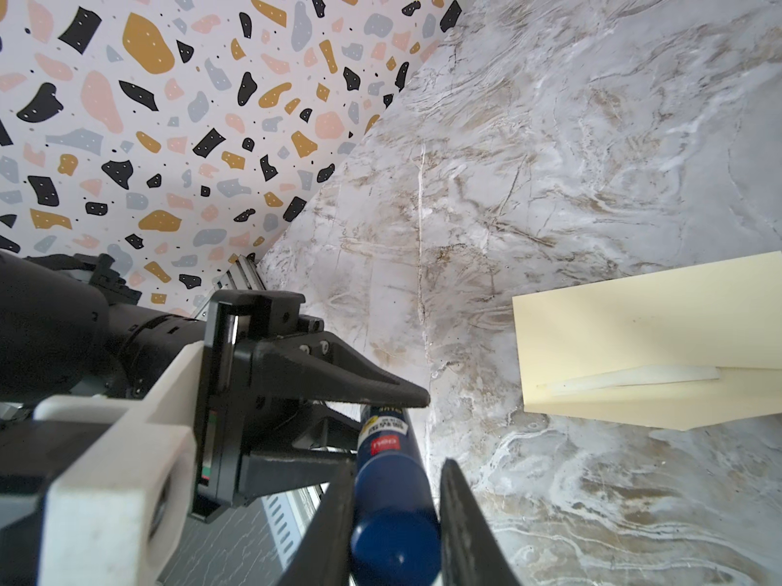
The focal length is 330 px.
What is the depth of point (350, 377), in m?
0.152
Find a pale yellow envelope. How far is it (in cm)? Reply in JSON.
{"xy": [683, 348], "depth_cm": 28.4}
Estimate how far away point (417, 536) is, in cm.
8.2
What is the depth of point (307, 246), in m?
0.601
